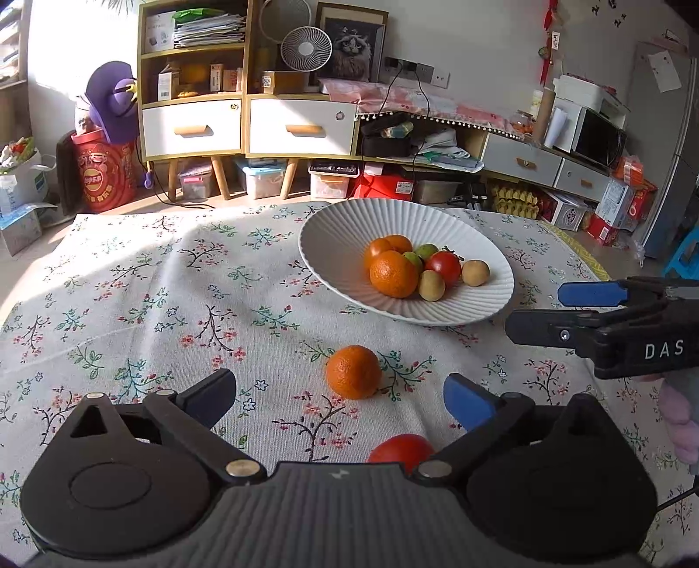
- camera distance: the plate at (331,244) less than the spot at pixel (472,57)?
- Yep
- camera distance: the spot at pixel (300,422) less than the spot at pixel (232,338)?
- Yep
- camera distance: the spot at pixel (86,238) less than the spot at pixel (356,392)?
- Nope
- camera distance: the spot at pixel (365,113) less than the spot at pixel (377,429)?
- Nope
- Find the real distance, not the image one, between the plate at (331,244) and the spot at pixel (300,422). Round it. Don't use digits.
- Seventeen centimetres
